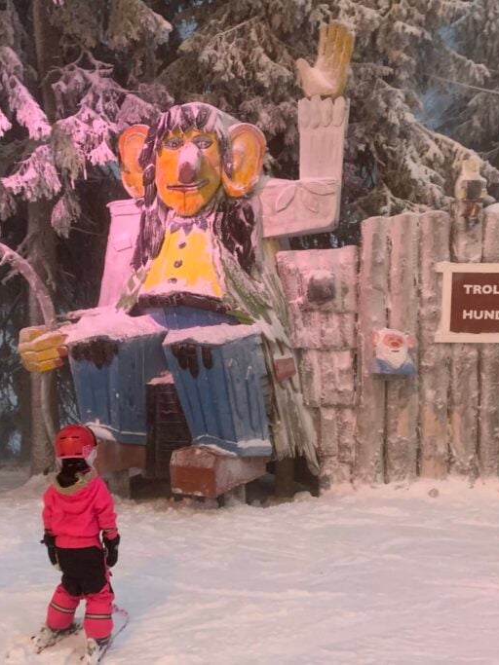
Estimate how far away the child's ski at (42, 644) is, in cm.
279.7
